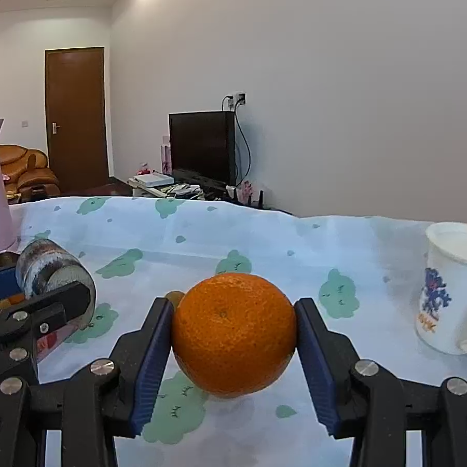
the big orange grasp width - 4.3cm
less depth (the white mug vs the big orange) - The big orange
